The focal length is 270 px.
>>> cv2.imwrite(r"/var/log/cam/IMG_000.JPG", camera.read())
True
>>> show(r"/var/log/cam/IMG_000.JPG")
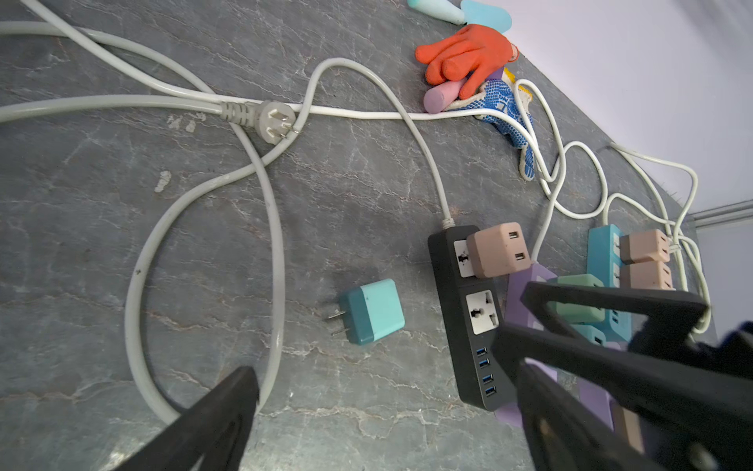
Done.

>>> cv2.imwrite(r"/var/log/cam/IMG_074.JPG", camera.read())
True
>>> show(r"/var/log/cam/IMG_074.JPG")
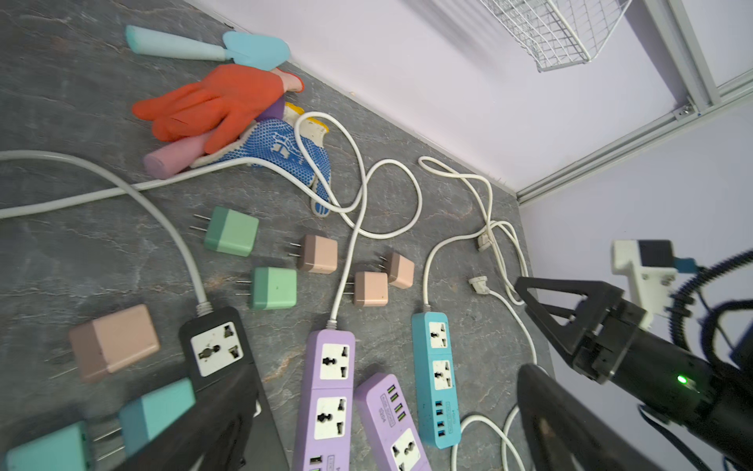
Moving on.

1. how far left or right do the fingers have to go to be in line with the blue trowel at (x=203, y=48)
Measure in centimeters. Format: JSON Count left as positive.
{"left_cm": 23.1}
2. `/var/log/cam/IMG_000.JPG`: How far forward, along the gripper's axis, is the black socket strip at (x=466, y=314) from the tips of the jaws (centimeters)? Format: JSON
{"result_cm": 12.8}
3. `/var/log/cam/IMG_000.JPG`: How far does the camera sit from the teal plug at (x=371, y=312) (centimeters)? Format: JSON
{"result_cm": 21.2}
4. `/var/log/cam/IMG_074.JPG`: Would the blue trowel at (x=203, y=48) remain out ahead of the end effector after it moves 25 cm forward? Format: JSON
{"result": true}
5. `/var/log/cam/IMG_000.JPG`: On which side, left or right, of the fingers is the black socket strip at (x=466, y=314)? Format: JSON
{"result": "right"}
